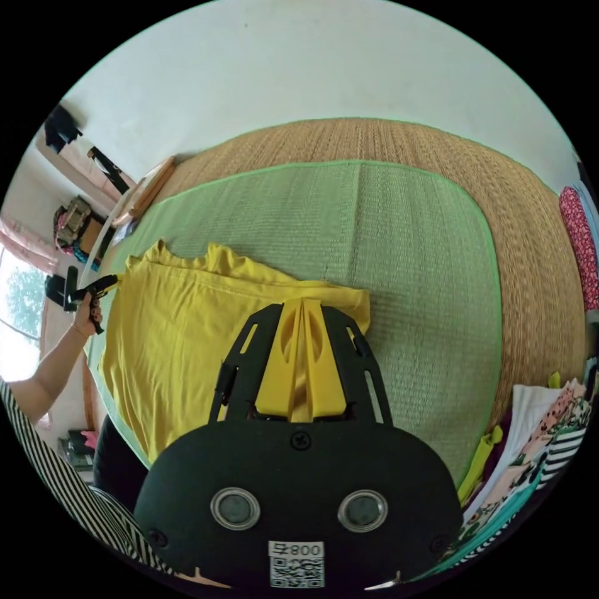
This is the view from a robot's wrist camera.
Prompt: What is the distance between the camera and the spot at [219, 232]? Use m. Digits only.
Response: 0.360

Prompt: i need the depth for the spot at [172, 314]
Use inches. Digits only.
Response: 12.7

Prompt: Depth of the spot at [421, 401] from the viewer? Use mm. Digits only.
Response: 169

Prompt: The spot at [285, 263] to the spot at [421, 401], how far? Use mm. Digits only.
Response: 281

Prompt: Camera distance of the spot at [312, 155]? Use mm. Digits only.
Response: 364

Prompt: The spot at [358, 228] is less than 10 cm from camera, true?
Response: no

